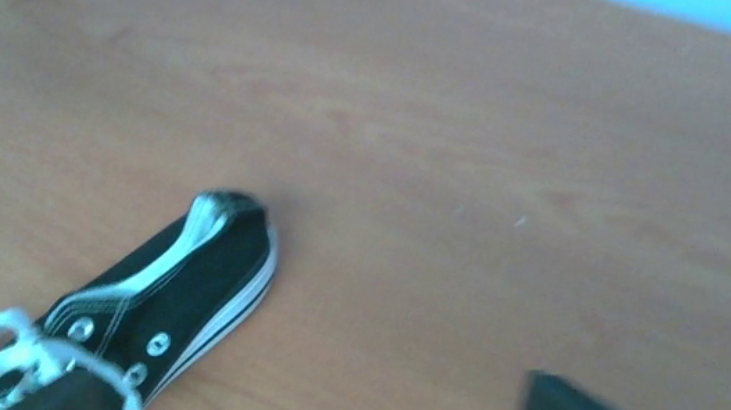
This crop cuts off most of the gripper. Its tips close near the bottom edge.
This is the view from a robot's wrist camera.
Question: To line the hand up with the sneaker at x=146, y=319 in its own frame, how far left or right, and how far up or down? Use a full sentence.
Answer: Aligning the claw with the sneaker at x=146, y=319 in gripper coordinates takes 0.079 meters left and 0.088 meters down.

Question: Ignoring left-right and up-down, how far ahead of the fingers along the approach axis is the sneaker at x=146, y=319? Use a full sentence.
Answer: Projected onto the approach axis, the distance from the fingertips to the sneaker at x=146, y=319 comes to 0.140 meters.

